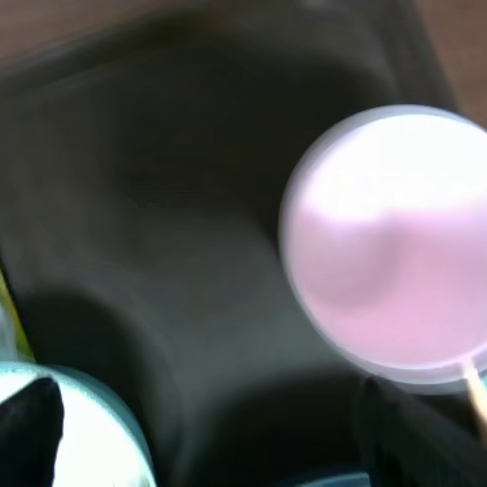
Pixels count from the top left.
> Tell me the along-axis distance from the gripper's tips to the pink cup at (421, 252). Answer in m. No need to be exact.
The pink cup at (421, 252): 0.05 m.
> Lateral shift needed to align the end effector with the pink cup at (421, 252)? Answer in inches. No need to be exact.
Approximately 3 in right.
